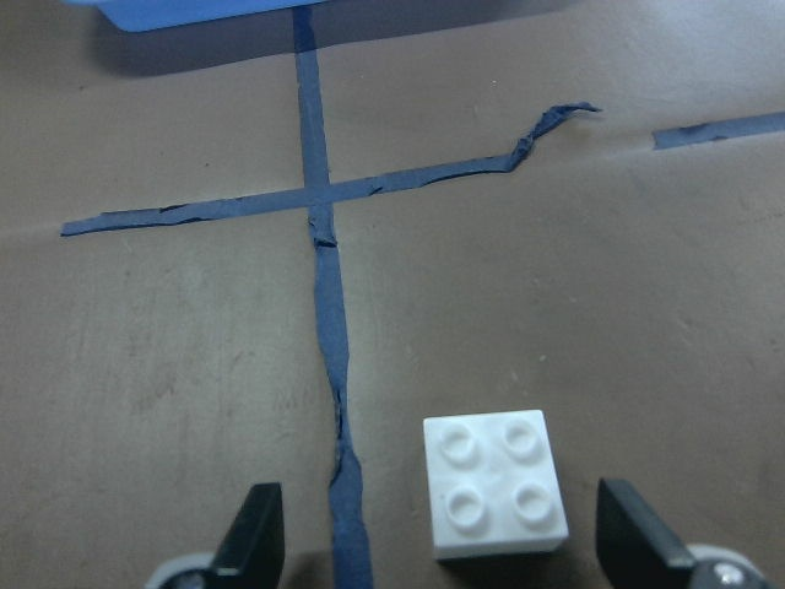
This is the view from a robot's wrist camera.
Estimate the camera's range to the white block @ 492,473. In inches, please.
about 5.5 inches
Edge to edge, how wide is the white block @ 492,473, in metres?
about 0.031 metres
